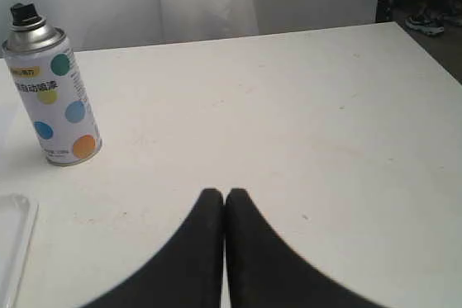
(1) Check whether the width of the spray can is under 4 inches.
A. Yes B. No
Solution: A
(2) Can u tell how long the spray can is
A. 6.7 inches B. 14.3 inches
Solution: A
(3) Estimate the real-world distance between the nozzle @ x=23, y=12 and the spray can @ x=54, y=104.
A. 3.4 inches B. 1.8 inches
Solution: A
